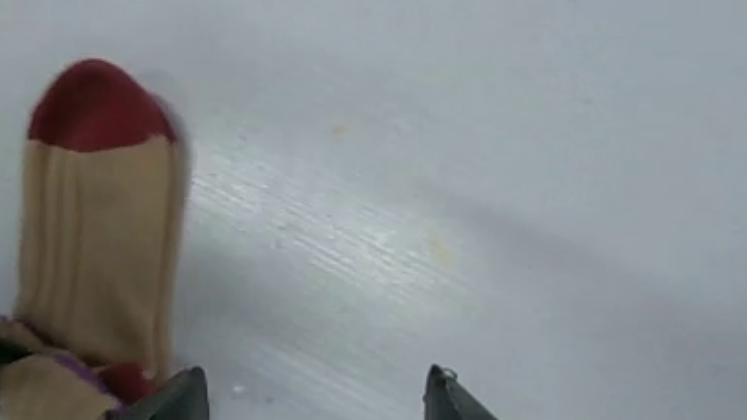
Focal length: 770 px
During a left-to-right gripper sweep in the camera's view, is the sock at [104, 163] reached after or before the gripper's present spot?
before

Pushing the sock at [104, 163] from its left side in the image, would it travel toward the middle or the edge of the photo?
the middle

